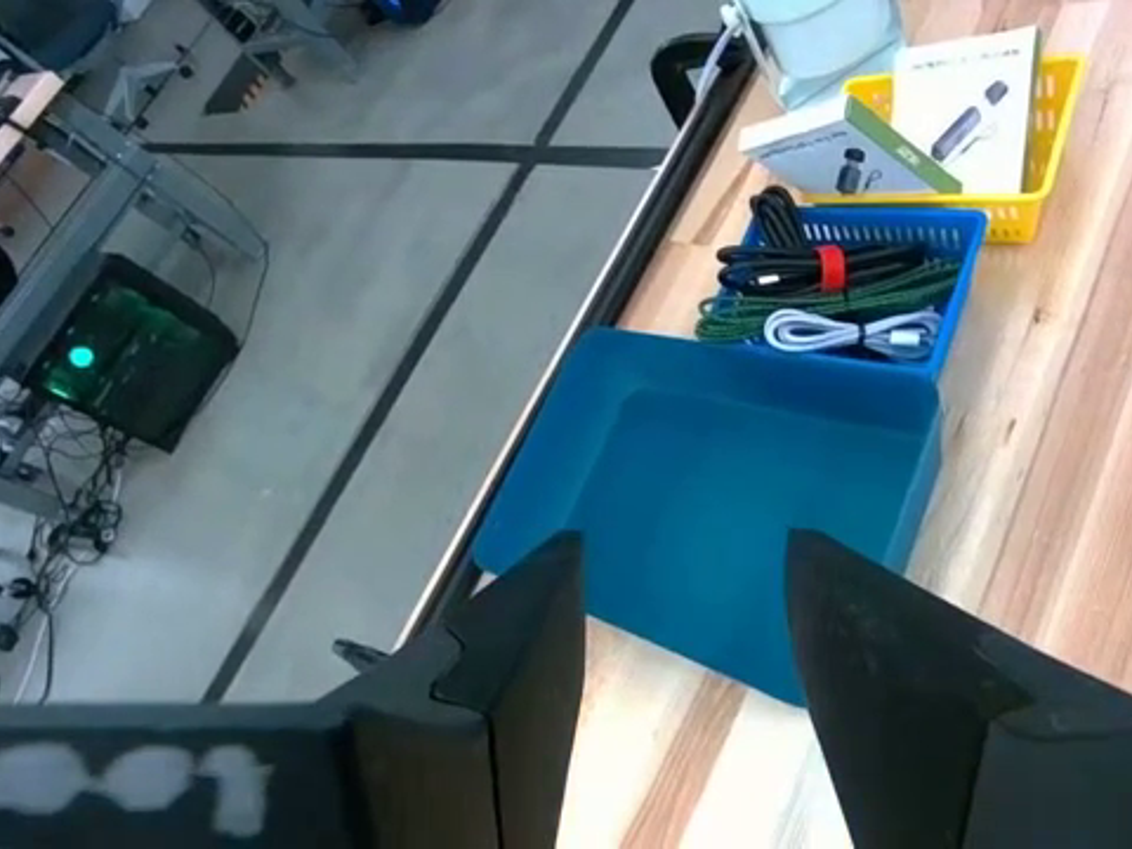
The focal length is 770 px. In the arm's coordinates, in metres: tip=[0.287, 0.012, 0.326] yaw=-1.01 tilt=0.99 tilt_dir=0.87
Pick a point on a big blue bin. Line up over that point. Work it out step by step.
Big blue bin: at (725, 508)
Going straight down, the gripper lands at: (952, 815)
Error right in the image: about -0.100 m
Error up in the image: about 0.189 m
Image right, in the arm's axes = (cos(yaw), sin(yaw)) = (cos(-1.01), sin(-1.01)) = (0.532, -0.847)
Image up, in the arm's axes = (-sin(yaw), cos(yaw)) = (0.847, 0.532)
Move = error right * image right + error up * image up = -0.100 * (0.532, -0.847) + 0.189 * (0.847, 0.532) = (0.107, 0.185) m
Target = tip + move = (0.287, 0.012) + (0.107, 0.185) = (0.394, 0.197) m
Distance to move = sqrt(0.107^2 + 0.185^2) = 0.214 m
Lined up before the move (within 0.02 m)? 0.214 >= 0.02, so no
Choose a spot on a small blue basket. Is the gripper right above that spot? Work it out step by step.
Small blue basket: at (843, 284)
Going straight down, the gripper lands at: (952, 815)
Error right in the image: about 0.007 m (measured parallel to the ground, though from here the point appears left of the landing spot)
Error up in the image: about 0.293 m
Image right, in the arm's axes = (cos(yaw), sin(yaw)) = (cos(-1.01), sin(-1.01)) = (0.532, -0.847)
Image up, in the arm's axes = (-sin(yaw), cos(yaw)) = (0.847, 0.532)
Move = error right * image right + error up * image up = 0.007 * (0.532, -0.847) + 0.293 * (0.847, 0.532) = (0.252, 0.150) m
Target = tip + move = (0.287, 0.012) + (0.252, 0.150) = (0.539, 0.162) m
Distance to move = sqrt(0.252^2 + 0.150^2) = 0.293 m
Lined up (within 0.02 m)? 0.293 >= 0.02, so no
